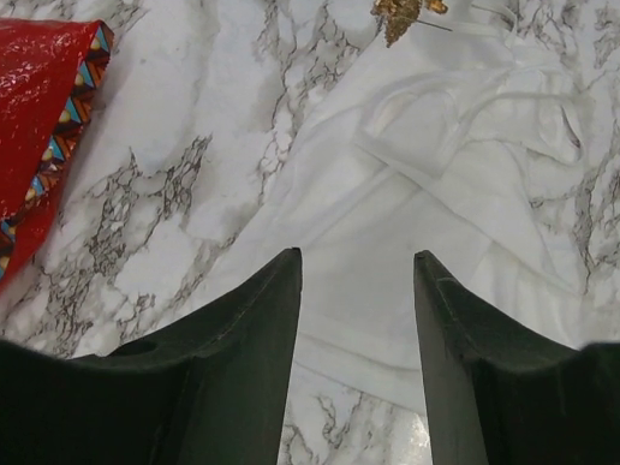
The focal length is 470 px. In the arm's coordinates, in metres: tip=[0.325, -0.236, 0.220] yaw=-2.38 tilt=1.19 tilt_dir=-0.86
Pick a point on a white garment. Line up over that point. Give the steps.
White garment: pixel (401, 168)
Where the gripper would land: (334, 312)
Offset right in the image ≈ 0.048 m
Offset up in the image ≈ 0.107 m
Image right, in the arm's axes = (cos(yaw), sin(yaw)) = (cos(-2.38), sin(-2.38)) = (-0.724, -0.690)
Image up, in the arm's axes = (-sin(yaw), cos(yaw)) = (0.690, -0.724)
Move = offset right * image right + offset up * image up = 0.048 * (-0.724, -0.690) + 0.107 * (0.690, -0.724) = (0.039, -0.111) m
Goal = tip + move = (0.325, -0.236) + (0.039, -0.111) = (0.364, -0.347) m
Length of the move = sqrt(0.039^2 + (-0.111)^2) = 0.118 m
Lined up already (within 0.02 m)? 0.118 >= 0.02, so no
